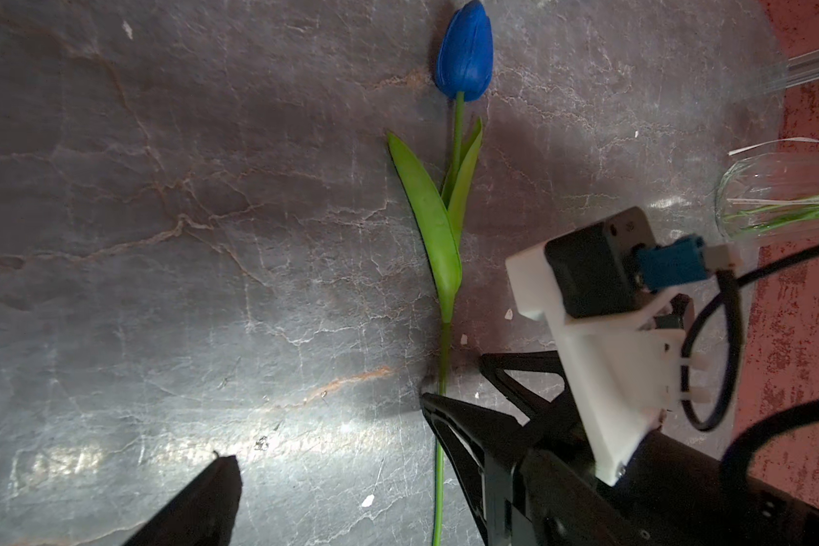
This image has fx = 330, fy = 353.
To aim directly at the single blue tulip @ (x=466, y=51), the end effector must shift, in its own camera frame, up.
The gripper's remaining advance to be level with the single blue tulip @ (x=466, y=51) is 16.5 cm.
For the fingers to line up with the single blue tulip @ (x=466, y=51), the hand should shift 4.8 cm right.
